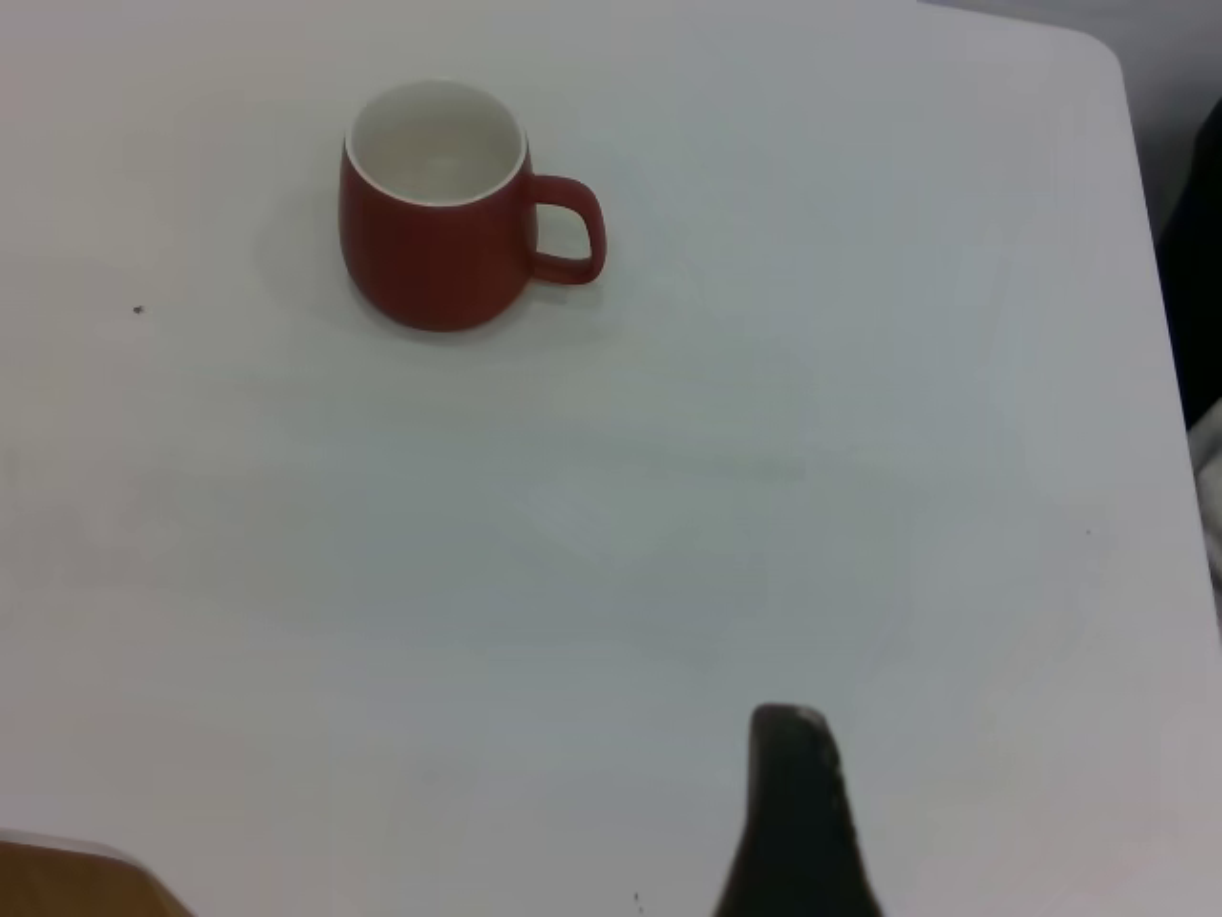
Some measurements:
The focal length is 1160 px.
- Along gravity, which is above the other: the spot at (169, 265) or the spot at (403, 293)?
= spot at (403, 293)
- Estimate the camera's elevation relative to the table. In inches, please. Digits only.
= 18.1
